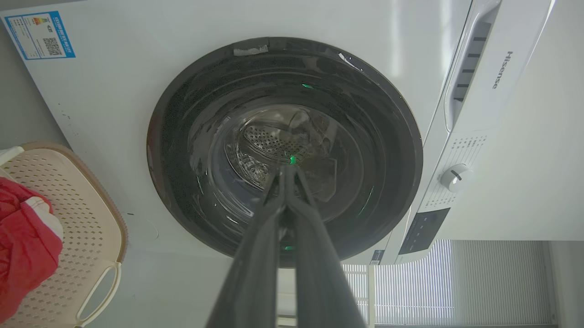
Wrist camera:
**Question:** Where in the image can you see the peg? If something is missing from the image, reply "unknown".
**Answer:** unknown

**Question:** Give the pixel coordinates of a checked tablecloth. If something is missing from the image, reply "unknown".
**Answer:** unknown

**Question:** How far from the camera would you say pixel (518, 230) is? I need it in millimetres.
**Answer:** 634 millimeters

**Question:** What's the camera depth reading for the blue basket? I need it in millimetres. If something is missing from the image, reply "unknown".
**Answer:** unknown

